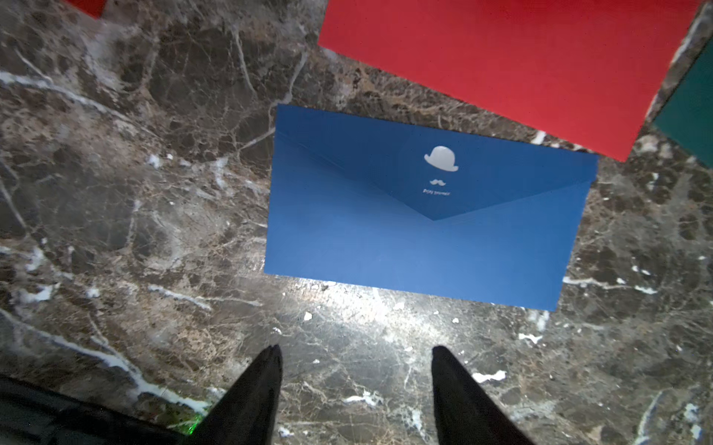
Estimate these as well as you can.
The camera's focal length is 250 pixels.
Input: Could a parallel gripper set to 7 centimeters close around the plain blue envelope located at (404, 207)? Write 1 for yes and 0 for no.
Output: 0
